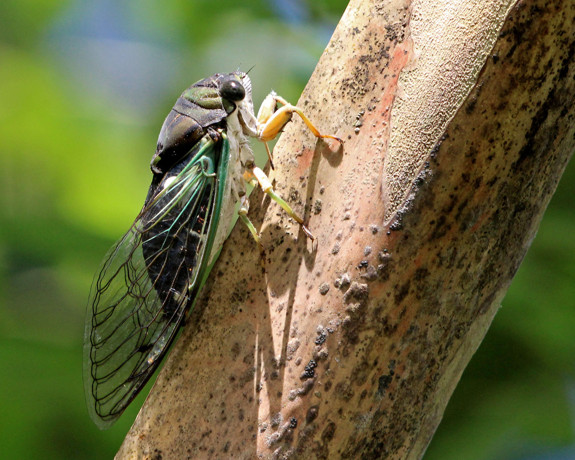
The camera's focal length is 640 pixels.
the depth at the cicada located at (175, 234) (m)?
Roughly 0.084 m.
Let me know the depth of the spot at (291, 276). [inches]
Around 2.7 in.
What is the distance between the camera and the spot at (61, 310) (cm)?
Its depth is about 12.0 cm.
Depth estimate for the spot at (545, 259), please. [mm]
It's 120 mm away.
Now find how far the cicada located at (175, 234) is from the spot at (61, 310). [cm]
Roughly 4.8 cm in a straight line.
